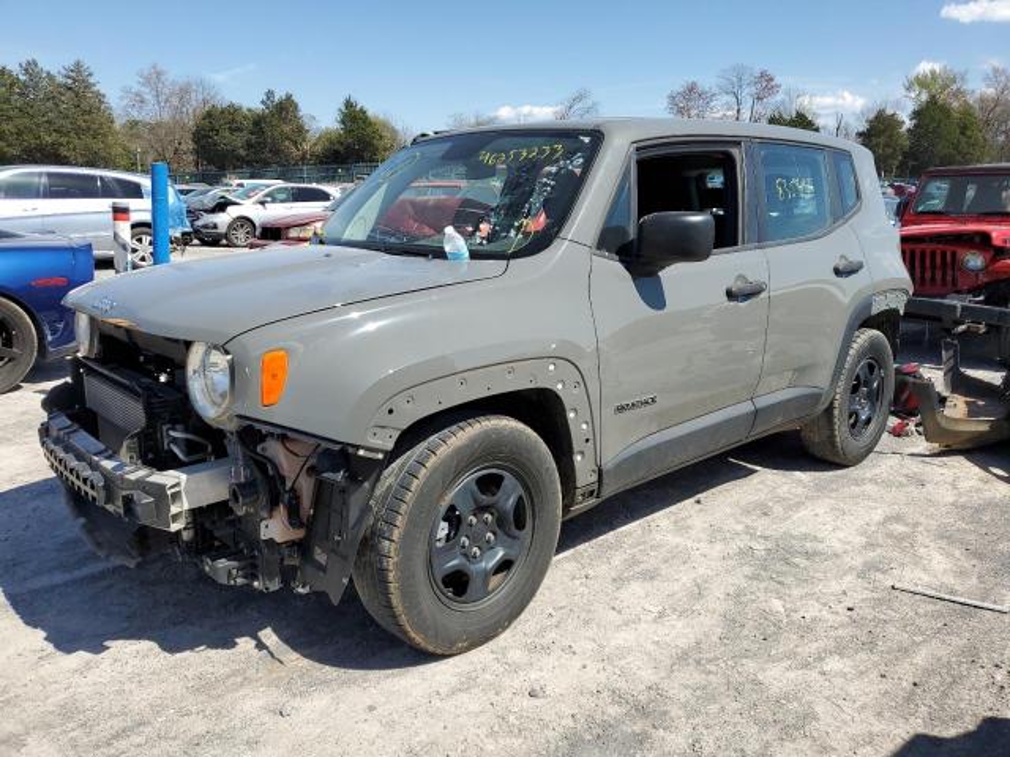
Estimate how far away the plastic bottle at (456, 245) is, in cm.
331.1
